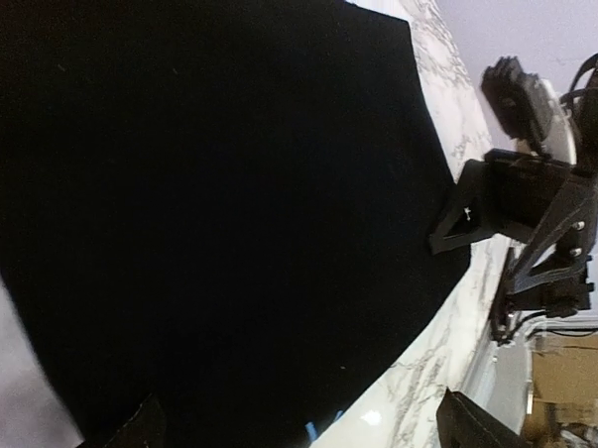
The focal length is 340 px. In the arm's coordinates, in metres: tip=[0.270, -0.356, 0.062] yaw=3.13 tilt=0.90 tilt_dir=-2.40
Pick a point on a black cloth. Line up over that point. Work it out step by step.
Black cloth: at (213, 180)
Going straight down, the gripper lands at: (225, 387)
Gap right in the image ~ -0.007 m
Gap up in the image ~ 0.084 m
Image right, in the arm's axes = (cos(yaw), sin(yaw)) = (cos(3.13), sin(3.13)) = (-1.000, 0.012)
Image up, in the arm's axes = (-sin(yaw), cos(yaw)) = (-0.012, -1.000)
Move = gap right * image right + gap up * image up = -0.007 * (-1.000, 0.012) + 0.084 * (-0.012, -1.000) = (0.006, -0.084) m
New position = tip + move = (0.270, -0.356) + (0.006, -0.084) = (0.276, -0.440) m
Distance to move = sqrt(0.006**2 + (-0.084)**2) = 0.084 m
Lined up before the move (within 0.02 m)? 0.084 >= 0.02, so no
